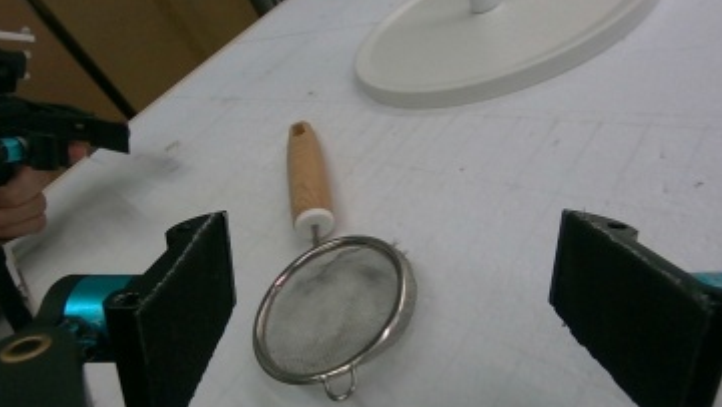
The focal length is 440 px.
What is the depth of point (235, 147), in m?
0.36
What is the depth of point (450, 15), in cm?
32.9
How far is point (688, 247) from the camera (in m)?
0.14
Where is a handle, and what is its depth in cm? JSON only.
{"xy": [313, 215], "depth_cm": 21.3}
